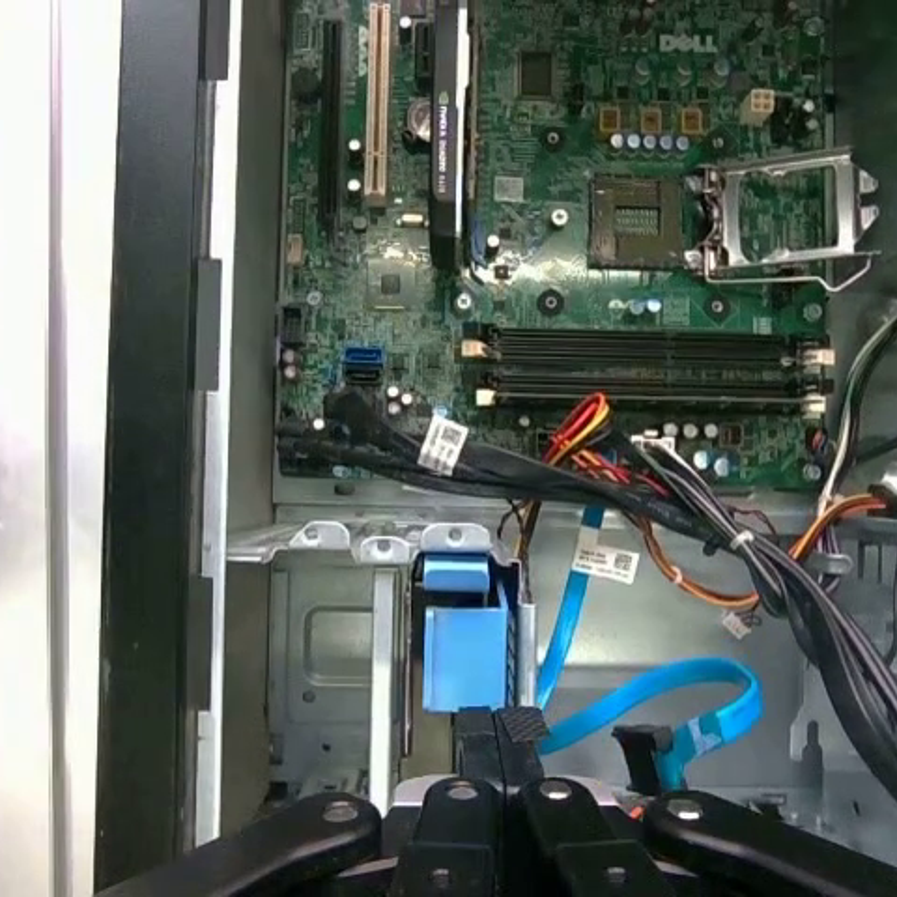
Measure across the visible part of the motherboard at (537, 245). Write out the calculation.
Real size ≈ 24.0 cm
Endpoints: (283, 245), (819, 245)
Apparent size = 819 − 283 = 536 px
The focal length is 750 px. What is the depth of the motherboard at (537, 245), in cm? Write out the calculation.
Distance from the camera = focal length × real size ÷ apparent size = 750 × 24.0 ÷ 536 = 33.6 cm
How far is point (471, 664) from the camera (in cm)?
18.8
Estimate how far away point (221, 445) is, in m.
0.179
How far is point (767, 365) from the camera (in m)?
0.323
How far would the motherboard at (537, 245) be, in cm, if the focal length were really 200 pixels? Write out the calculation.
Distance from the camera = focal length × real size ÷ apparent size = 200 × 24.0 ÷ 536 = 9.0 cm
